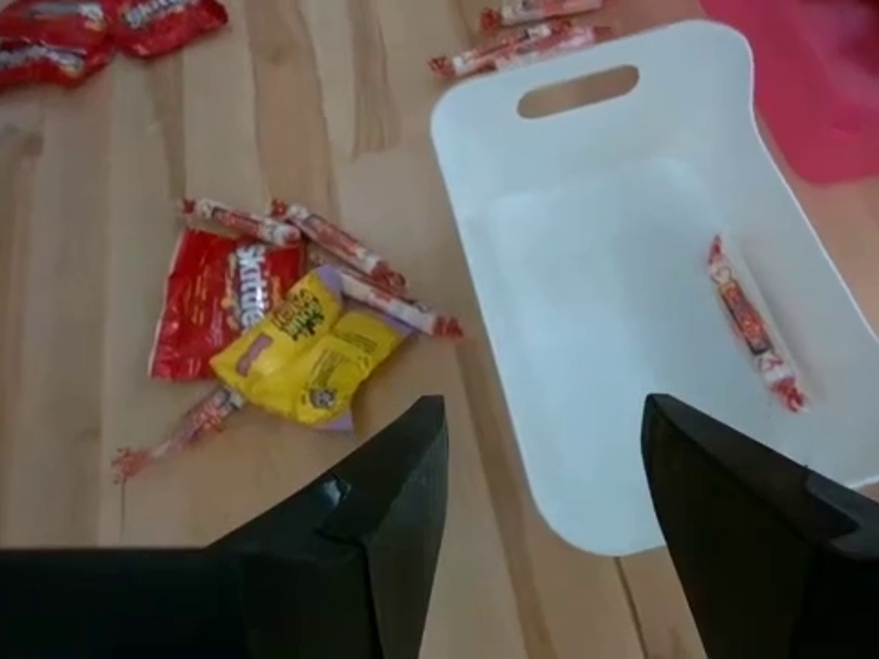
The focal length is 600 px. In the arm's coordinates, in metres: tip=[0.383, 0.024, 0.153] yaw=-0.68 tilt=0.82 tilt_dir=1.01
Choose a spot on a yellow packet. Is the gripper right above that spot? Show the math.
Yellow packet: at (306, 313)
Spot straight below the gripper: (574, 503)
Offset right in the picture ≈ -0.121 m
Offset up in the picture ≈ 0.096 m
Picture right, in the arm's axes = (cos(yaw), sin(yaw)) = (cos(-0.68), sin(-0.68)) = (0.778, -0.629)
Picture up, in the arm's axes = (-sin(yaw), cos(yaw)) = (0.629, 0.778)
Move = offset right * picture right + offset up * picture up = -0.121 * (0.778, -0.629) + 0.096 * (0.629, 0.778) = (-0.034, 0.151) m
New position = tip + move = (0.383, 0.024) + (-0.034, 0.151) = (0.349, 0.175) m
Length of the move = sqrt((-0.034)^2 + 0.151^2) = 0.155 m
Lined up (within 0.02 m)? 0.155 >= 0.02, so no
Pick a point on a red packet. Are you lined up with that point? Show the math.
Red packet: at (163, 37)
Spot straight below the gripper: (574, 503)
Offset right in the picture ≈ -0.256 m
Offset up in the picture ≈ 0.311 m
Picture right, in the arm's axes = (cos(yaw), sin(yaw)) = (cos(-0.68), sin(-0.68)) = (0.778, -0.629)
Picture up, in the arm's axes = (-sin(yaw), cos(yaw)) = (0.629, 0.778)
Move = offset right * picture right + offset up * picture up = -0.256 * (0.778, -0.629) + 0.311 * (0.629, 0.778) = (-0.004, 0.403) m
New position = tip + move = (0.383, 0.024) + (-0.004, 0.403) = (0.379, 0.427) m
Length of the move = sqrt((-0.004)^2 + 0.403^2) = 0.403 m
Lined up (within 0.02 m)? 0.403 >= 0.02, so no
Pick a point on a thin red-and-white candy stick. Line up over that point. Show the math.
Thin red-and-white candy stick: at (326, 235)
Spot straight below the gripper: (574, 503)
Offset right in the picture ≈ -0.122 m
Offset up in the picture ≈ 0.148 m
Picture right, in the arm's axes = (cos(yaw), sin(yaw)) = (cos(-0.68), sin(-0.68)) = (0.778, -0.629)
Picture up, in the arm's axes = (-sin(yaw), cos(yaw)) = (0.629, 0.778)
Move = offset right * picture right + offset up * picture up = -0.122 * (0.778, -0.629) + 0.148 * (0.629, 0.778) = (-0.002, 0.192) m
New position = tip + move = (0.383, 0.024) + (-0.002, 0.192) = (0.381, 0.216) m
Length of the move = sqrt((-0.002)^2 + 0.192^2) = 0.192 m
Lined up before moving (within 0.02 m)? 0.192 >= 0.02, so no
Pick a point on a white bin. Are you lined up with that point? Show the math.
White bin: at (599, 189)
Spot straight below the gripper: (574, 503)
Offset right in the picture ≈ 0.020 m
Offset up in the picture ≈ 0.173 m
Picture right, in the arm's axes = (cos(yaw), sin(yaw)) = (cos(-0.68), sin(-0.68)) = (0.778, -0.629)
Picture up, in the arm's axes = (-sin(yaw), cos(yaw)) = (0.629, 0.778)
Move = offset right * picture right + offset up * picture up = 0.020 * (0.778, -0.629) + 0.173 * (0.629, 0.778) = (0.124, 0.122) m
New position = tip + move = (0.383, 0.024) + (0.124, 0.122) = (0.507, 0.146) m
Length of the move = sqrt(0.124^2 + 0.122^2) = 0.174 m
Lined up (within 0.02 m)? 0.174 >= 0.02, so no
